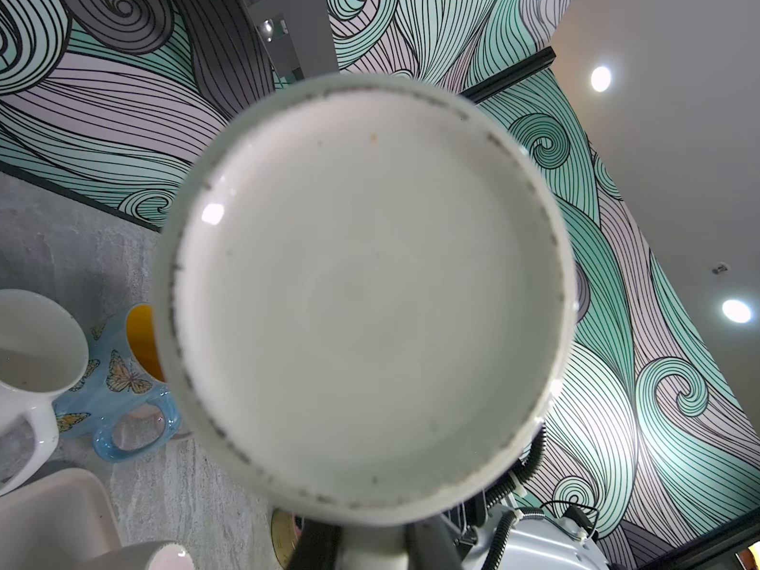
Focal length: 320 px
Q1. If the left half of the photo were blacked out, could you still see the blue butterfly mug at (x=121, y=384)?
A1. No

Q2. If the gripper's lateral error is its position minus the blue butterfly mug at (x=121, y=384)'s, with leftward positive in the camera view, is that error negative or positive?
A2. Negative

